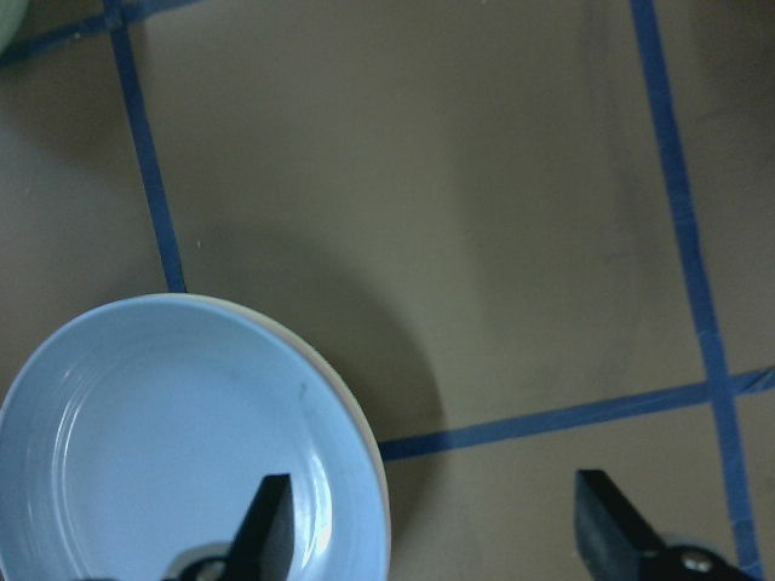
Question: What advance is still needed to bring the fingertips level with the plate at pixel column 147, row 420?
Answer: 5.0 inches

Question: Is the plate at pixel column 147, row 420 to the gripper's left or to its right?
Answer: left

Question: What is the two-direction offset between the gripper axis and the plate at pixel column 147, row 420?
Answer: 5.4 inches left, 0.9 inches down

